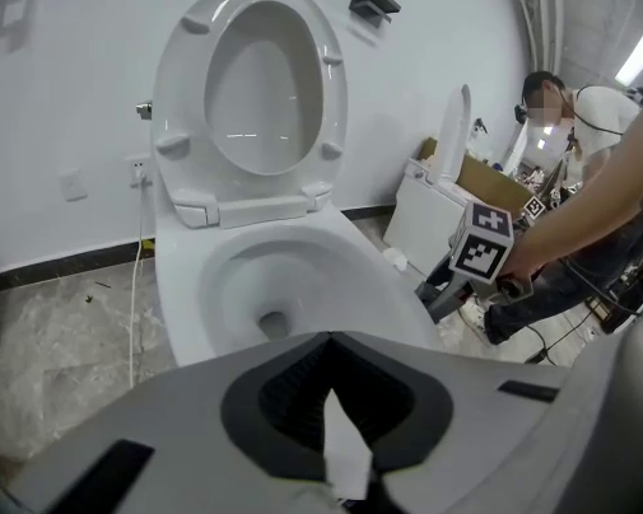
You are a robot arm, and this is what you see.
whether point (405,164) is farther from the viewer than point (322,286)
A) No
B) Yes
B) Yes
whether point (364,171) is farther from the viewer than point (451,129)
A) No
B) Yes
B) Yes
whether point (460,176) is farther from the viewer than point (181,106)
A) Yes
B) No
A) Yes
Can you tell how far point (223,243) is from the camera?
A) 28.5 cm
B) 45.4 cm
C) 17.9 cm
A) 28.5 cm
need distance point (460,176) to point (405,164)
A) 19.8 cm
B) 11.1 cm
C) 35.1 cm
C) 35.1 cm
